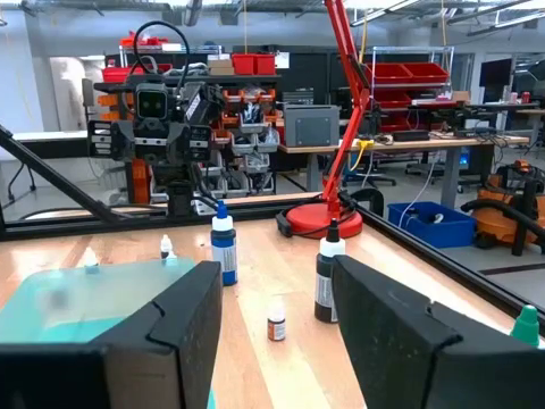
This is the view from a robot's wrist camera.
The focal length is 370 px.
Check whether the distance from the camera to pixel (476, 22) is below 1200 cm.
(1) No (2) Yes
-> 2
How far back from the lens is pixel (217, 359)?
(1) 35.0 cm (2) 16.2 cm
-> 1
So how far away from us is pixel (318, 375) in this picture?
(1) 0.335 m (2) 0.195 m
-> 1
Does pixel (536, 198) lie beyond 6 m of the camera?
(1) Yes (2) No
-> 2
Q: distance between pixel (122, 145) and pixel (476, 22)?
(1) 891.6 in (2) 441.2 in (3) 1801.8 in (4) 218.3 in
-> 4
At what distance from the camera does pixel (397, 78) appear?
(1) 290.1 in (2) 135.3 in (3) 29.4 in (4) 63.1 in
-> 2
